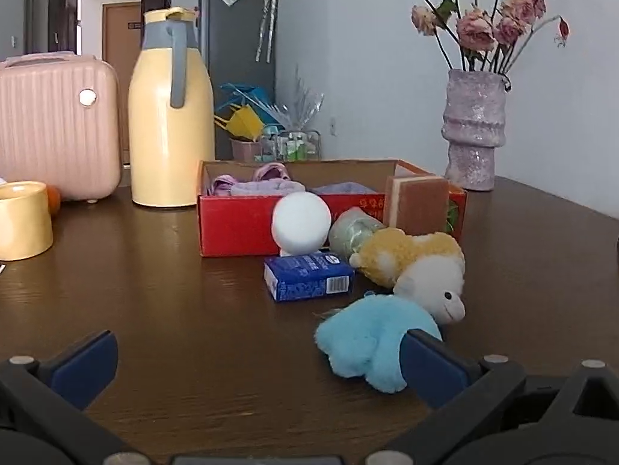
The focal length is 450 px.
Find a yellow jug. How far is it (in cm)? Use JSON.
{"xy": [171, 90], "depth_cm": 60.6}
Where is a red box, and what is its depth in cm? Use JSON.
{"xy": [234, 225], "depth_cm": 48.3}
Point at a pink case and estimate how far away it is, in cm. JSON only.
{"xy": [40, 117], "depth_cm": 62.6}
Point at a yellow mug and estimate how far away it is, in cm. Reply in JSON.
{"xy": [14, 220], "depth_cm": 46.3}
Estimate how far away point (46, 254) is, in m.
0.495
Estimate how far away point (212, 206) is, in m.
0.473
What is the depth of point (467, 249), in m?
0.520
